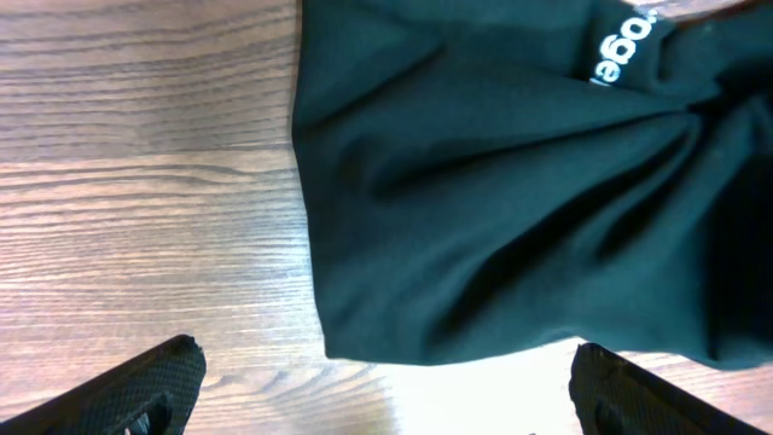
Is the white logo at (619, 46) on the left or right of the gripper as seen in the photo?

right

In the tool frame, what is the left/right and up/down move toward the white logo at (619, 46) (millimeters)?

right 99 millimeters, then up 65 millimeters

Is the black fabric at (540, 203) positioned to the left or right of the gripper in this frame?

right

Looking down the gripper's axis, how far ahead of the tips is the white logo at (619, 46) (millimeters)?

111 millimeters

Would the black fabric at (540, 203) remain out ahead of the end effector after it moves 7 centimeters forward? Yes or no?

yes

